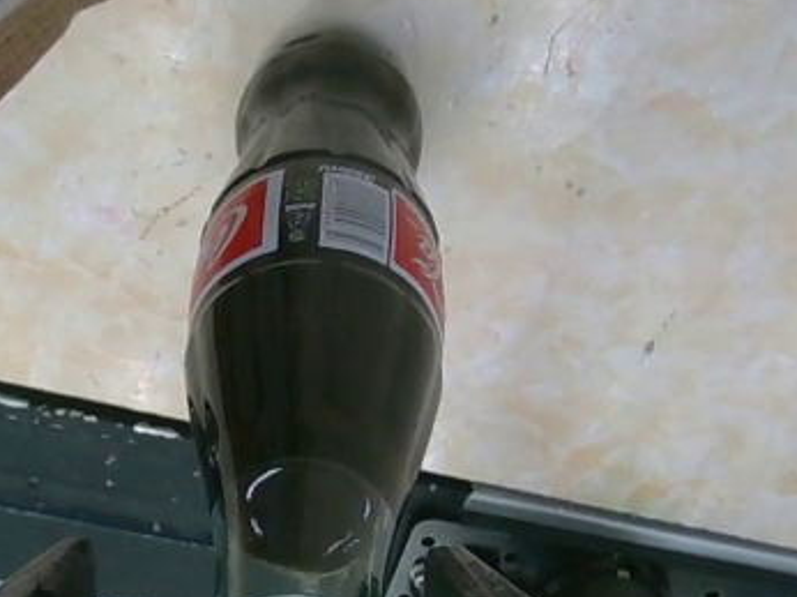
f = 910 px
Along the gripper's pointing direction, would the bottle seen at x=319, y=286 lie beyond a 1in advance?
yes
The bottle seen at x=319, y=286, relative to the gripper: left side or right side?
right
